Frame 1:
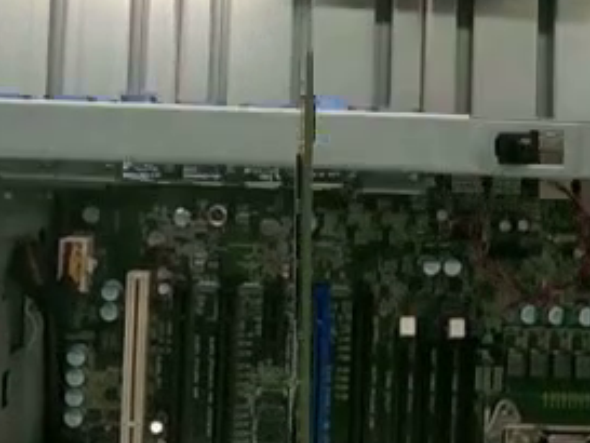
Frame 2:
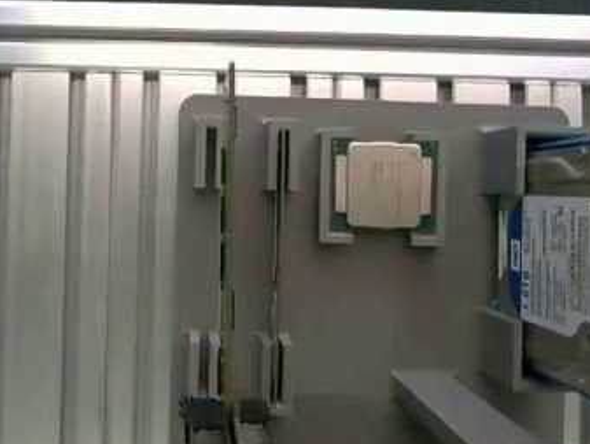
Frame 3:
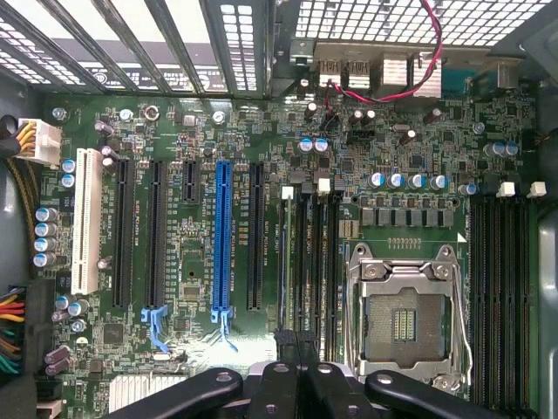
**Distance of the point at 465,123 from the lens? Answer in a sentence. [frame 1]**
I'd say 245 mm.

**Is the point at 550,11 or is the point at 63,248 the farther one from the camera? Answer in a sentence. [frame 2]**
The point at 550,11 is deeper.

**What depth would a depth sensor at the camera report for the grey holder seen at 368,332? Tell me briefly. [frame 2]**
Approximately 376 mm.

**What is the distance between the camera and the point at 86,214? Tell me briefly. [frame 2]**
359 mm from the camera.

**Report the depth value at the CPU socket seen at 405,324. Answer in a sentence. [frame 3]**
I'd say 219 mm.

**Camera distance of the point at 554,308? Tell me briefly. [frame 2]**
About 325 mm from the camera.

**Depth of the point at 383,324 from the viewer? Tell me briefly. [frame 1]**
Somewhere near 395 mm.

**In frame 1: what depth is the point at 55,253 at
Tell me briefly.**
Around 382 mm.

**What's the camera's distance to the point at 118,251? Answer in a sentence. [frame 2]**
The depth is 362 mm.

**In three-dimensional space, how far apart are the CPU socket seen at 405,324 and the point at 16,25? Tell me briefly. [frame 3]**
approx 256 mm

